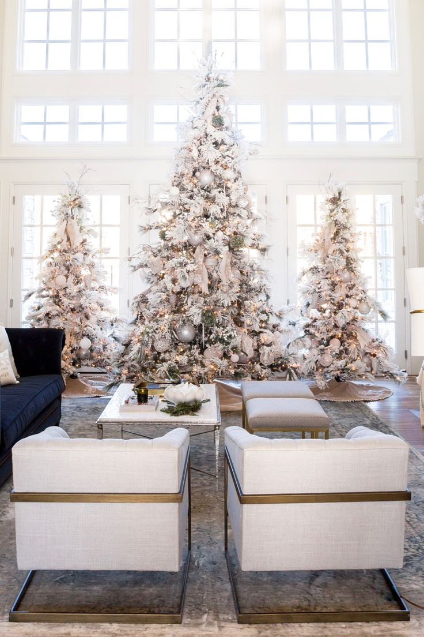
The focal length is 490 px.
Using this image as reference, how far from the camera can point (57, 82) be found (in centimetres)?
686

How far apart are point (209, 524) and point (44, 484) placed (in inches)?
43.1

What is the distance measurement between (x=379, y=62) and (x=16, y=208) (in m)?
5.47

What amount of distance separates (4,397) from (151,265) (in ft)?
7.75

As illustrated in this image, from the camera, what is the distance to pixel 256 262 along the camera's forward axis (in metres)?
5.34

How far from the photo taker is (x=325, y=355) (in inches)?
220

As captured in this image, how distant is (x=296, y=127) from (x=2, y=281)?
461 centimetres

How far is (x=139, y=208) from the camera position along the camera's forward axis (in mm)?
6727

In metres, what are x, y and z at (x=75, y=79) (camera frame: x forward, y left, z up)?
(6.86, 1.91, 3.32)

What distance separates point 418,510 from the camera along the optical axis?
2.72m

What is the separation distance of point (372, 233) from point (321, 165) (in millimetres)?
1165

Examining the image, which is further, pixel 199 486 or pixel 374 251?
pixel 374 251

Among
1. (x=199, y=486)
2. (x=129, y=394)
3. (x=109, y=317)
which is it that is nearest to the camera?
(x=199, y=486)

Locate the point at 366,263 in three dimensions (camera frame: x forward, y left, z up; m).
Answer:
(6.77, -2.13, 0.76)

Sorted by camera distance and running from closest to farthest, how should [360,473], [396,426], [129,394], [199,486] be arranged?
[360,473] → [199,486] → [129,394] → [396,426]

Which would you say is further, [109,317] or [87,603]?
[109,317]

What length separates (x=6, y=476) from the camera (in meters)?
2.85

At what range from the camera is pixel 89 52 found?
6938 millimetres

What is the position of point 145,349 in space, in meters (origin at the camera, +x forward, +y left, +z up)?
(5.16, 0.70, -0.33)

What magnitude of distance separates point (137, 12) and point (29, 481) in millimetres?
7008

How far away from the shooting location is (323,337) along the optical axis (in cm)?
567

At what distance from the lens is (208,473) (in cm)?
322

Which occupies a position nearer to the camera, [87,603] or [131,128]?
[87,603]
